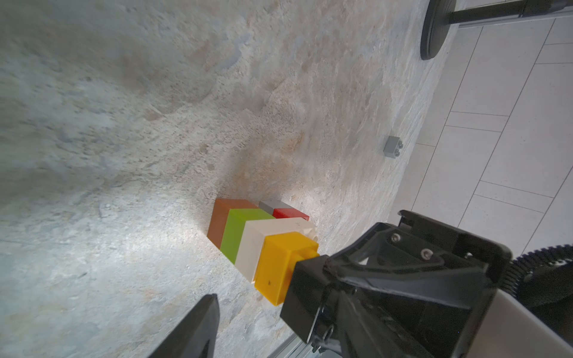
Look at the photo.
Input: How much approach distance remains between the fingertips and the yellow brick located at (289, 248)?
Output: About 2.1cm.
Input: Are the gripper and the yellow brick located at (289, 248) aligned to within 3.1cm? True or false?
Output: true
